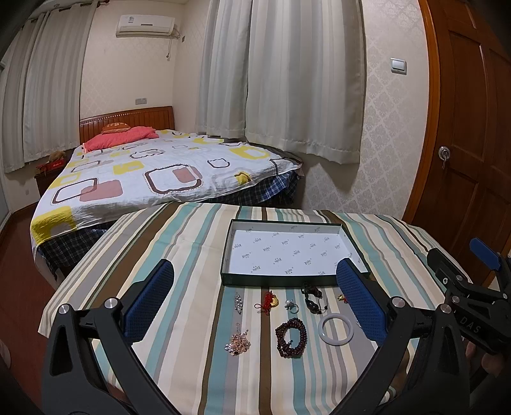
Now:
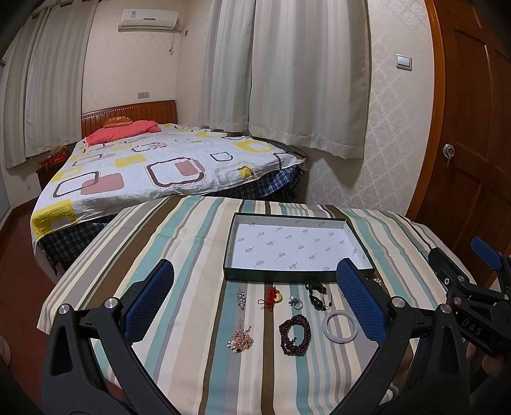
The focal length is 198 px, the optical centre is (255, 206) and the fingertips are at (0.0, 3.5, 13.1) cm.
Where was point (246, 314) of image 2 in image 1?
[243, 318]
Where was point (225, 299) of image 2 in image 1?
[223, 304]
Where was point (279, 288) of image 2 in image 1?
[276, 292]
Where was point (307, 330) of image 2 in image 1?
[303, 333]
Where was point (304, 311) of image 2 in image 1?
[300, 315]
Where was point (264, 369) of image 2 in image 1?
[261, 371]
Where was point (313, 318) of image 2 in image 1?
[309, 321]
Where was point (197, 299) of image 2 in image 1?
[195, 304]
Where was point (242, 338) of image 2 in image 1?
[239, 341]
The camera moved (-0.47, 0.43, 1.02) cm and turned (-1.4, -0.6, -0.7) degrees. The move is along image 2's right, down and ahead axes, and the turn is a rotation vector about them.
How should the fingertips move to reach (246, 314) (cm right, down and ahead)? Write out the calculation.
Match in image 1: (243, 318)
Lens distortion: too large to triangulate
Depth by eye ≈ 30.3 cm
Right of the camera ≈ -1.6 cm
Down from the camera ≈ 18.7 cm
Offset = (right, down, depth) - fingertips = (-1.6, 18.7, 30.3) - (0.0, 3.5, 13.1) = (-1.6, 15.2, 17.2) cm
Between the fingers? no
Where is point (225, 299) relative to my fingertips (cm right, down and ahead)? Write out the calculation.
Match in image 1: (223, 304)
Lens distortion: too large to triangulate
Depth by eye ≈ 32.9 cm
Right of the camera ≈ -5.5 cm
Down from the camera ≈ 17.1 cm
Offset = (right, down, depth) - fingertips = (-5.5, 17.1, 32.9) - (0.0, 3.5, 13.1) = (-5.5, 13.6, 19.8) cm
Between the fingers? no
